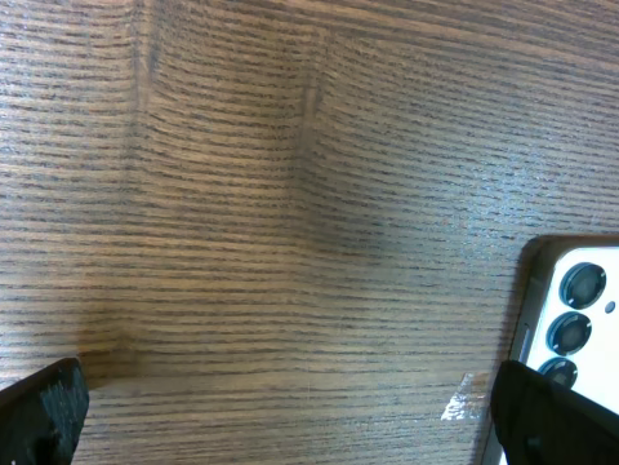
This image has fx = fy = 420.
> Report the distance the phone lies ahead of the fingertips along the gripper's heading. In inches, please.
1.5
> Is the gripper's aim off the phone by no more than 2 inches?
No.
